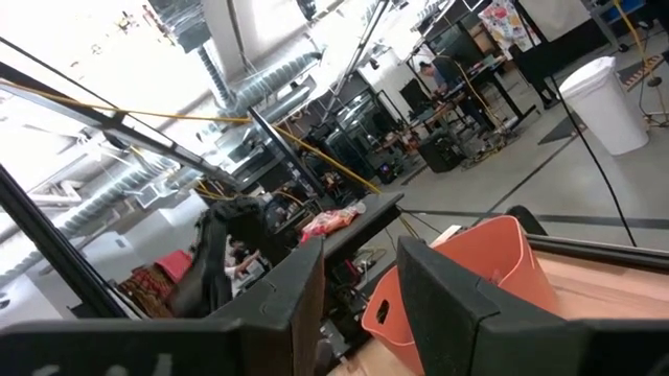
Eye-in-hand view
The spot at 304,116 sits 525.4 cm from the camera.
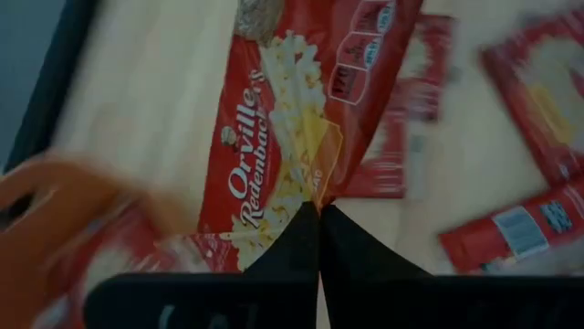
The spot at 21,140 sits 31.8 cm from the camera.
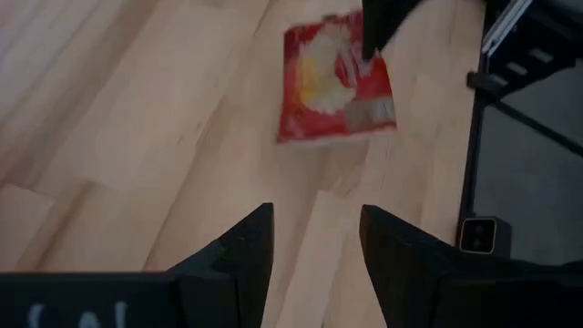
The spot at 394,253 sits 7.7 cm from the camera.
